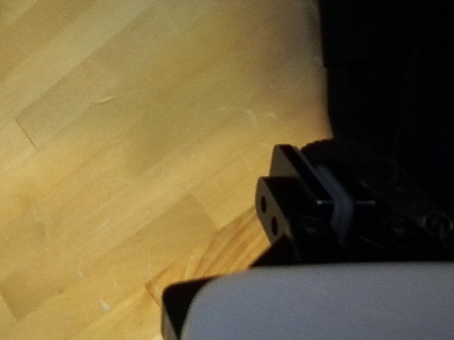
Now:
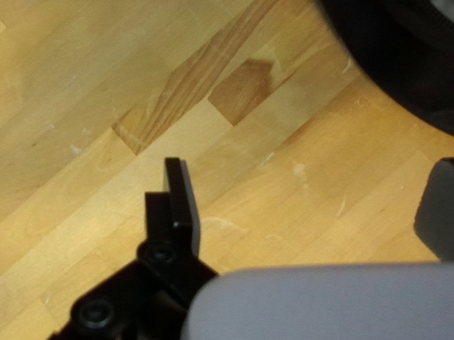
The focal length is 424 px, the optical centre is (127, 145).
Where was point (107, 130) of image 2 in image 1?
[140, 288]
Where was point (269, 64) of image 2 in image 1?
hidden
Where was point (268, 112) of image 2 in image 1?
hidden
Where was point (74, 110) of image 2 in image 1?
[106, 259]
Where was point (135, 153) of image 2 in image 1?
hidden
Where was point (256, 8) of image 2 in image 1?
hidden
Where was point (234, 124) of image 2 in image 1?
hidden
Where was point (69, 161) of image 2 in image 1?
[97, 317]
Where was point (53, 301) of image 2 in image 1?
out of view
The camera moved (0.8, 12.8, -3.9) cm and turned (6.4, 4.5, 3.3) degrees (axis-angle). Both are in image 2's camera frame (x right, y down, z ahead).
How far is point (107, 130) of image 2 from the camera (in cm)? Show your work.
Match in image 1: (140, 288)
Lens distortion: small
Corrected for the turn = (140, 288) rotated by (-6.4, -4.5, -3.3) degrees = (116, 343)
Shift in y = 343 − 130 = 213 px
Pixels from centre = 343 − 145 = 198 px
Depth = (focal length × move down − pixels from centre × move ahead) ÷ shift = (424 × 12.8 − 198 × (-3.9)) ÷ 213 = (5427.2 − (-772.2)) ÷ 213 = 6199.4 ÷ 213 = 29.1 cm
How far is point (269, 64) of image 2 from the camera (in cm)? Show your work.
Match in image 1: hidden, so can't triangulate
Estimated depth ≈ 28.2 cm
